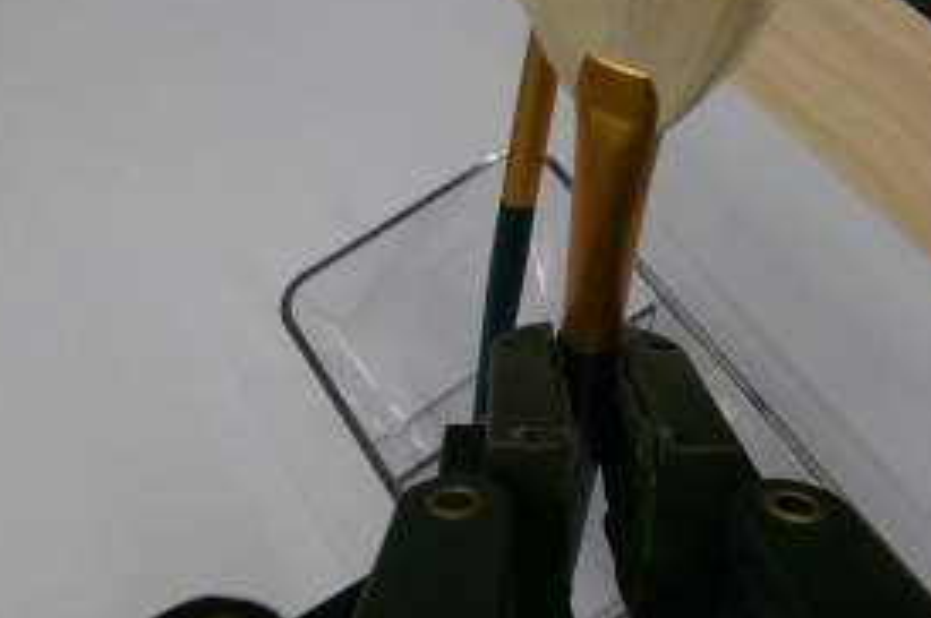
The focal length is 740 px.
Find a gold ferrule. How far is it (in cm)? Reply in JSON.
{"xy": [620, 140], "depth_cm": 8.1}
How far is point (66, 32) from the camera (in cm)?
30.8
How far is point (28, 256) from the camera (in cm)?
26.9
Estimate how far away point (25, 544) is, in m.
0.230
